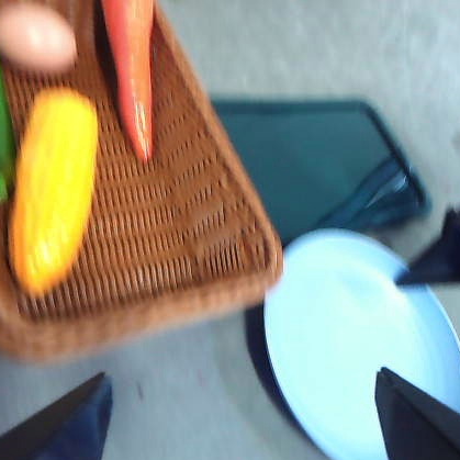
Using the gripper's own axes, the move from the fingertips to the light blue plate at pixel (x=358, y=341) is 96 mm right, 141 mm down and 271 mm forward.
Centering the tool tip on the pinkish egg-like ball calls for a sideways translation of 154 mm left.
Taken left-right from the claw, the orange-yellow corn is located 117 mm left.
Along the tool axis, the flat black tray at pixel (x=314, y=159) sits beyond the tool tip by 420 mm.
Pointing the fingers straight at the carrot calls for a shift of 88 mm left and 79 mm up.
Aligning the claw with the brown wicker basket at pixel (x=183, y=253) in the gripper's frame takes 48 mm left and 54 mm down.
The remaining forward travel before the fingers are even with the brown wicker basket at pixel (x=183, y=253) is 254 mm.
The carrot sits 387 mm from the camera.
